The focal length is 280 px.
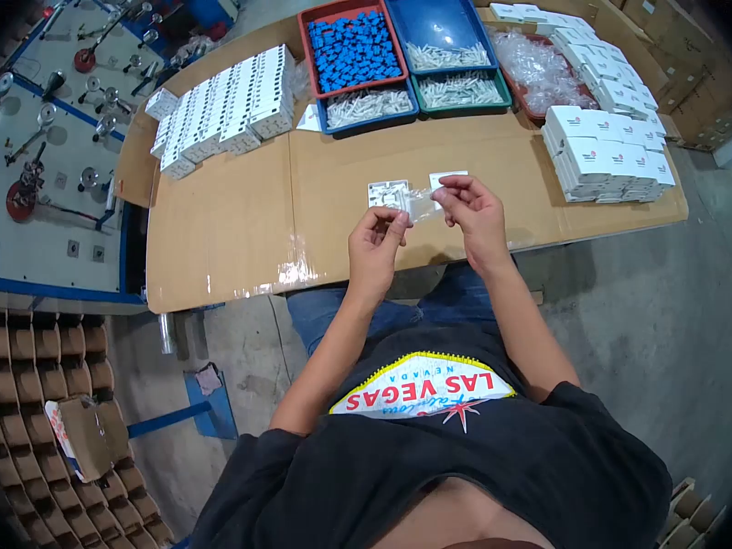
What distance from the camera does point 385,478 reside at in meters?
0.186

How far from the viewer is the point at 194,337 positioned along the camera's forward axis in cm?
148.8

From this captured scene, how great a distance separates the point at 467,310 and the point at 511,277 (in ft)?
0.490

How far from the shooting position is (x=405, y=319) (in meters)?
0.487

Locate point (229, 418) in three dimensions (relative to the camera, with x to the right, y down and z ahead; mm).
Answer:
(-842, 885, 1413)

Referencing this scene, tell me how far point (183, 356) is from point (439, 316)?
172.4cm

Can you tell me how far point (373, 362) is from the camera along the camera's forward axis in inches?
15.41

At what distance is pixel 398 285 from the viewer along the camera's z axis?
1.297 metres

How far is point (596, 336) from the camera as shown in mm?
1080

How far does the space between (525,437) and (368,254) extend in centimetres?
28.5

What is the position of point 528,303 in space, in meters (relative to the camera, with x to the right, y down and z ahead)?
(0.219, 0.038, 0.332)

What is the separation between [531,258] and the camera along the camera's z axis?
1114mm

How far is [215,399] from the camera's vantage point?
55.71 inches

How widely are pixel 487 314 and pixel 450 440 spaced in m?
0.278

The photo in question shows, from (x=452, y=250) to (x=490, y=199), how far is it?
0.204 meters

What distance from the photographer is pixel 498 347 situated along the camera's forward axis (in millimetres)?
392

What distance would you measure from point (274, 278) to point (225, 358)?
1117 mm

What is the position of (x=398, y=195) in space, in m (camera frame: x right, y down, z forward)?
(0.068, -0.164, 0.569)
